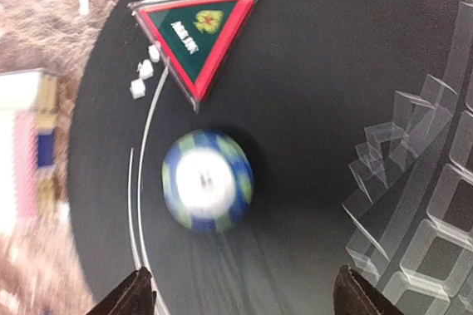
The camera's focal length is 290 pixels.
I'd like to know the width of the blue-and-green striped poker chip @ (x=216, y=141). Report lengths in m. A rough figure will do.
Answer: Width-wise, the blue-and-green striped poker chip @ (x=216, y=141) comes in at 0.04m.
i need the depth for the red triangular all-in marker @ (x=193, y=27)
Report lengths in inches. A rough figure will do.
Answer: Measured from the camera, the red triangular all-in marker @ (x=193, y=27) is 5in away.
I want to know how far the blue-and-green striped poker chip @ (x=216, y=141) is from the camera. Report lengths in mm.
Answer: The blue-and-green striped poker chip @ (x=216, y=141) lies at roughly 129mm from the camera.
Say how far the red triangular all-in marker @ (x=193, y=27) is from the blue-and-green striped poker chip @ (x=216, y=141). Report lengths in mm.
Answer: The real-world distance between the red triangular all-in marker @ (x=193, y=27) and the blue-and-green striped poker chip @ (x=216, y=141) is approximately 61mm.
